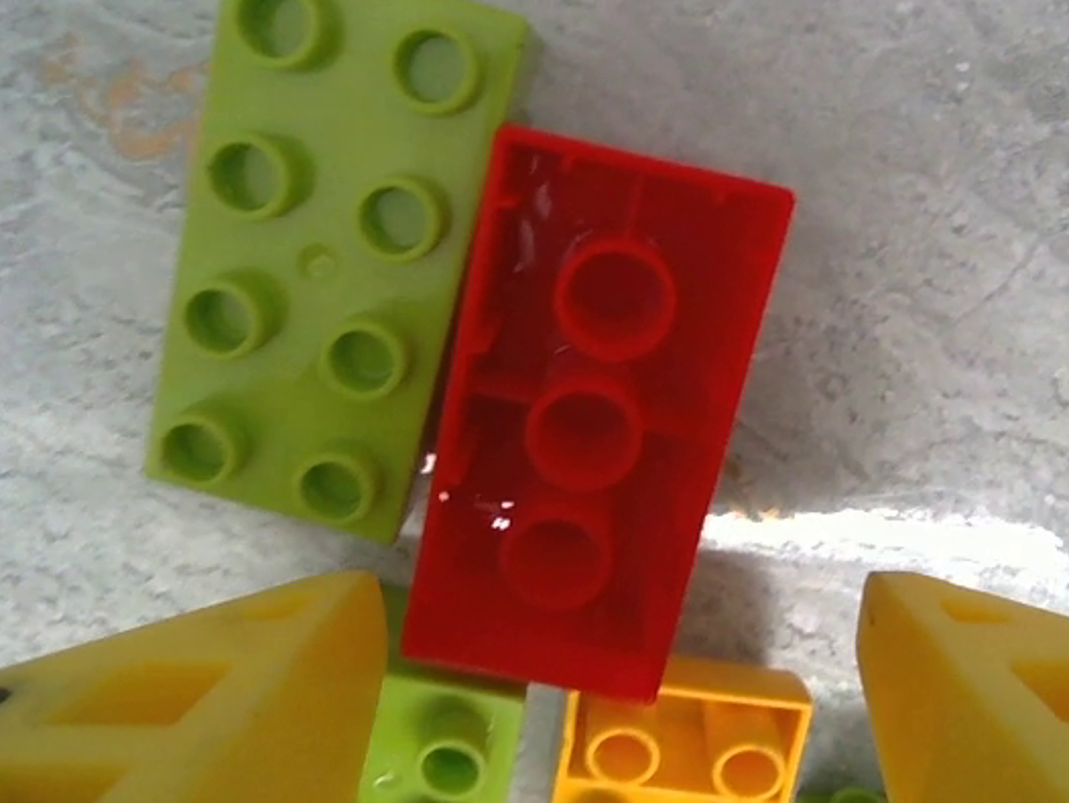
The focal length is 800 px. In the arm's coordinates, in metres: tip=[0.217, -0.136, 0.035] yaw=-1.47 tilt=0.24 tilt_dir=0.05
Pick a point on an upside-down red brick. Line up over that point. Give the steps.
Upside-down red brick: pixel (598, 407)
Spot straight below the gripper: (620, 601)
Error right in the image: about -0.003 m
Error up in the image: about 0.024 m
Image right, in the arm's axes = (cos(yaw), sin(yaw)) = (cos(-1.47), sin(-1.47)) = (0.101, -0.995)
Image up, in the arm's axes = (-sin(yaw), cos(yaw)) = (0.995, 0.101)
Move = error right * image right + error up * image up = -0.003 * (0.101, -0.995) + 0.024 * (0.995, 0.101) = (0.024, 0.005) m
Target = tip + move = (0.217, -0.136) + (0.024, 0.005) = (0.241, -0.131) m
Length of the move = sqrt(0.024^2 + 0.005^2) = 0.025 m
Already lined up (within 0.02 m)? 0.025 >= 0.02, so no
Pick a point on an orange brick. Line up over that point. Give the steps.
Orange brick: pixel (683, 755)
Spot straight below the gripper: (620, 601)
Error right in the image: about 0.009 m
Error up in the image: about -0.025 m
Image right, in the arm's axes = (cos(yaw), sin(yaw)) = (cos(-1.47), sin(-1.47)) = (0.101, -0.995)
Image up, in the arm's axes = (-sin(yaw), cos(yaw)) = (0.995, 0.101)
Move = error right * image right + error up * image up = 0.009 * (0.101, -0.995) + (-0.025) * (0.995, 0.101) = (-0.024, -0.011) m
Target = tip + move = (0.217, -0.136) + (-0.024, -0.011) = (0.193, -0.147) m
Length of the move = sqrt((-0.024)^2 + (-0.011)^2) = 0.026 m
Already lined up (within 0.02 m)? 0.026 >= 0.02, so no
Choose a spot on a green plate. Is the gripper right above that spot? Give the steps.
Green plate: pixel (324, 234)
Spot straight below the gripper: (620, 601)
Error right in the image: about -0.032 m
Error up in the image: about 0.044 m
Image right, in the arm's axes = (cos(yaw), sin(yaw)) = (cos(-1.47), sin(-1.47)) = (0.101, -0.995)
Image up, in the arm's axes = (-sin(yaw), cos(yaw)) = (0.995, 0.101)
Move = error right * image right + error up * image up = -0.032 * (0.101, -0.995) + 0.044 * (0.995, 0.101) = (0.041, 0.036) m
Target = tip + move = (0.217, -0.136) + (0.041, 0.036) = (0.258, -0.100) m
Length of the move = sqrt(0.041^2 + 0.036^2) = 0.055 m
Lined up (within 0.02 m)? 0.055 >= 0.02, so no
